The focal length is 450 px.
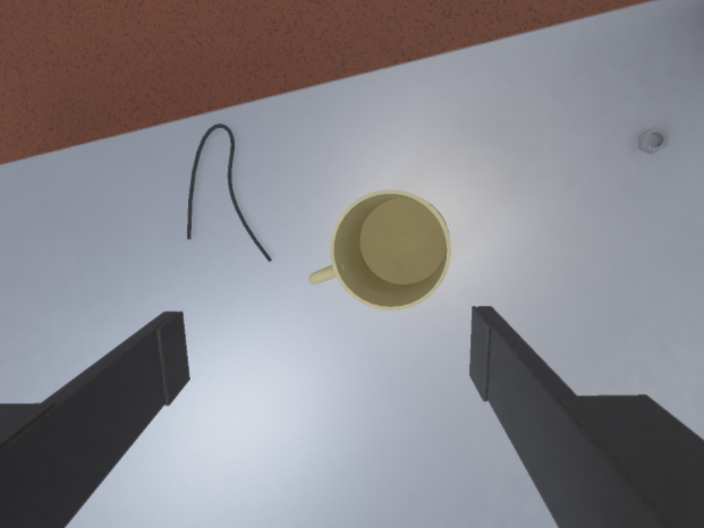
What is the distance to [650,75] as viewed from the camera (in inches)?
15.01

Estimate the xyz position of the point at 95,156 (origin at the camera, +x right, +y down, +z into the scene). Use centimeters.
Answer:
(-28.7, -12.0, 50.1)

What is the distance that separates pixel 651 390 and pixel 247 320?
0.401 meters

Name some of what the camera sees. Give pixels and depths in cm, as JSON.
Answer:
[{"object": "nut", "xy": [660, 136], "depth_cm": 38.0}, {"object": "mug", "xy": [389, 250], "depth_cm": 44.1}]

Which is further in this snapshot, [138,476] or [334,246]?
[138,476]

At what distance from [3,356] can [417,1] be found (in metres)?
1.218

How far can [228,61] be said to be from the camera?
52.63 inches

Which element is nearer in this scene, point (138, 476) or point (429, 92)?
point (429, 92)

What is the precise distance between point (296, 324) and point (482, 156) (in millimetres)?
252

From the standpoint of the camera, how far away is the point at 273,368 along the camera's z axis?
1.593 ft

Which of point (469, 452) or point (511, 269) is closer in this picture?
point (511, 269)

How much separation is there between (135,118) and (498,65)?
4.384 feet

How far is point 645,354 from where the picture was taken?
407 mm

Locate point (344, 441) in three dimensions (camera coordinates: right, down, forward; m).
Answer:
(-0.009, 0.191, 0.478)

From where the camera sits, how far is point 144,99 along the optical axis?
4.615 ft

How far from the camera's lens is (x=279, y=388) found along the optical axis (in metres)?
0.487

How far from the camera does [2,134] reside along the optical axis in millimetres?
1529

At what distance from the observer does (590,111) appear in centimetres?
39.4
